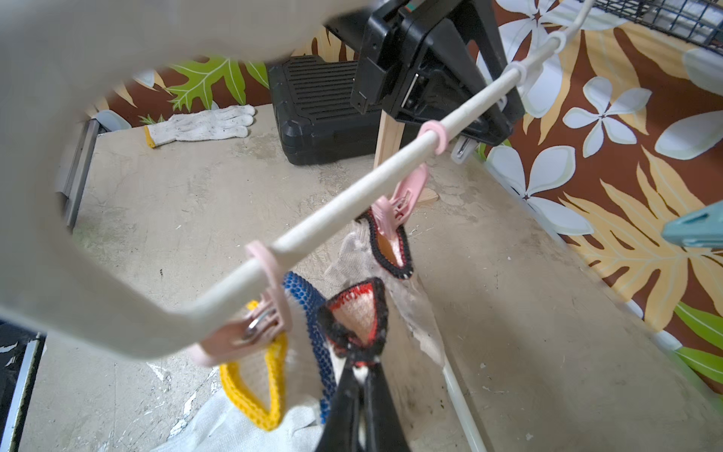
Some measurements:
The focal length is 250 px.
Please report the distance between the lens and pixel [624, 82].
Around 323 millimeters.
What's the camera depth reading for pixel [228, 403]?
Around 258 millimeters.
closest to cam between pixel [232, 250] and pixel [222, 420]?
Pixel [222, 420].
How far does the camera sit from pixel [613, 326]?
Around 345 millimeters.
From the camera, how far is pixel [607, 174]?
Around 366 millimeters.
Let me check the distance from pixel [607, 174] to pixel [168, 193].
Around 690 millimeters.
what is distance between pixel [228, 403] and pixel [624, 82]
Around 587 millimeters.
